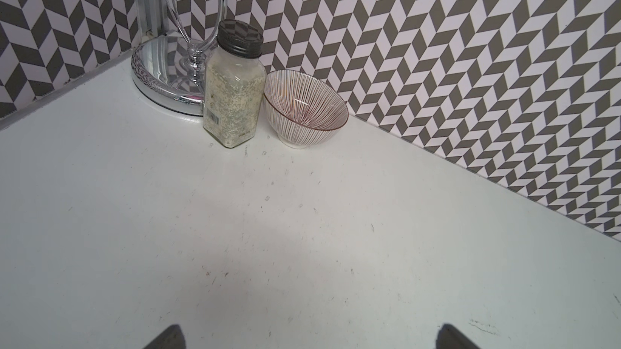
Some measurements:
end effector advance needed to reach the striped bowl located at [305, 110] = 31.8 cm
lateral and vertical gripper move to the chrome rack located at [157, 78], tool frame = 18.0 cm to the left, 6.7 cm up
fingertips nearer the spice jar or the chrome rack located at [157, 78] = The spice jar
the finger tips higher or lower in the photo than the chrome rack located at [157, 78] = Lower
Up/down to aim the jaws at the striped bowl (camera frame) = Up
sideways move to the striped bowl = 0.5 cm to the right
